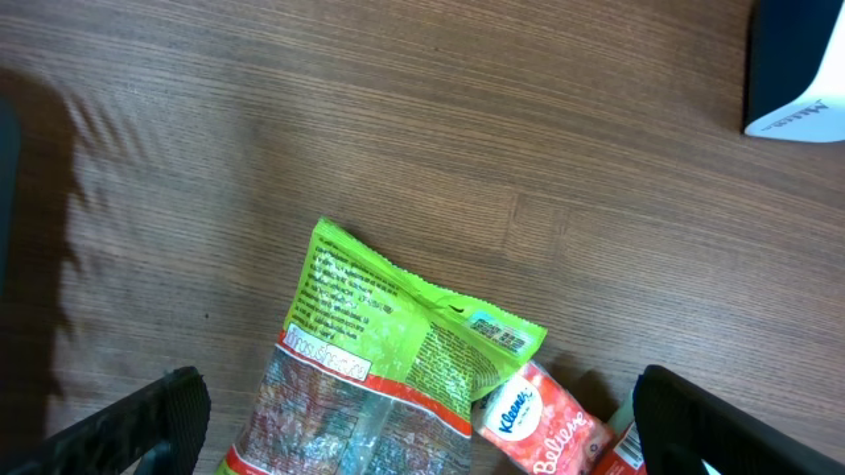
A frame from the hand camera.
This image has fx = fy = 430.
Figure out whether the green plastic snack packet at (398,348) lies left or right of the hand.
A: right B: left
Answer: B
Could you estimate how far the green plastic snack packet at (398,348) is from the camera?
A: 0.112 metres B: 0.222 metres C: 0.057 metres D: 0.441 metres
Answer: B
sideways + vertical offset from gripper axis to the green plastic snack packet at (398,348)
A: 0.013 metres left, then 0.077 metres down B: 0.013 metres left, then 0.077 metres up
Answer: A
